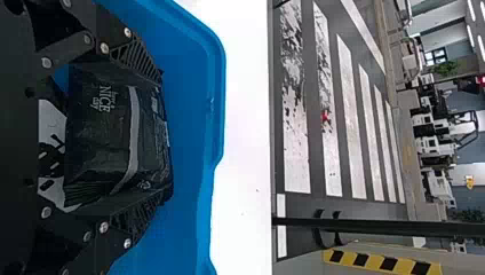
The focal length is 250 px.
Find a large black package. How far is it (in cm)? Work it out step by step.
Location: (117, 135)
Endpoints: (67, 135), (166, 128)
Span in pixels = sqrt((166 - 67)^2 + (135 - 128)^2) = 99 px
True span ≈ 7.2 cm
Distance = focal length * true span / span in pixels = 250 * 7.2 / 99 = 18.2 cm
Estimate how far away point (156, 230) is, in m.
0.21
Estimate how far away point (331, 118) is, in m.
2.73
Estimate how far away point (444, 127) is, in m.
6.07
